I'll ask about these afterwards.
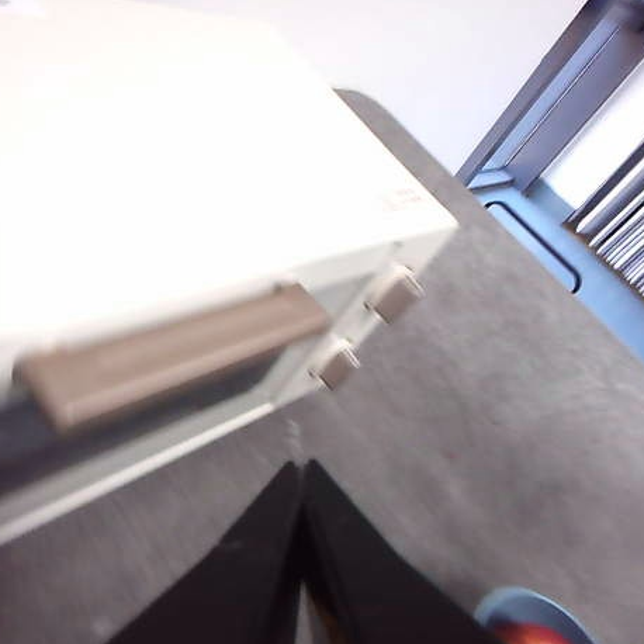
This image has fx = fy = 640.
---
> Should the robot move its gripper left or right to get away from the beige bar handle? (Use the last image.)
right
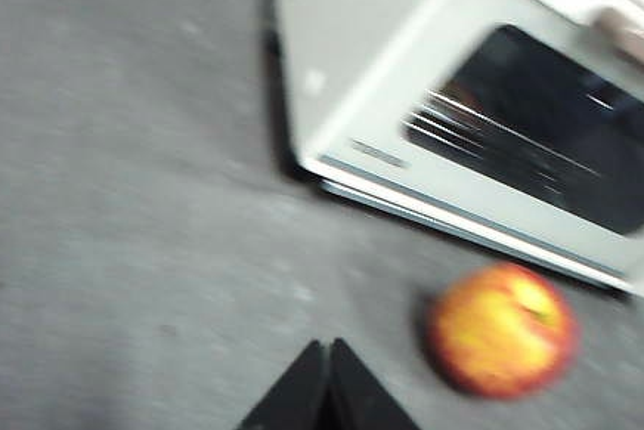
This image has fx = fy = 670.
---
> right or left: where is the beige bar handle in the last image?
right
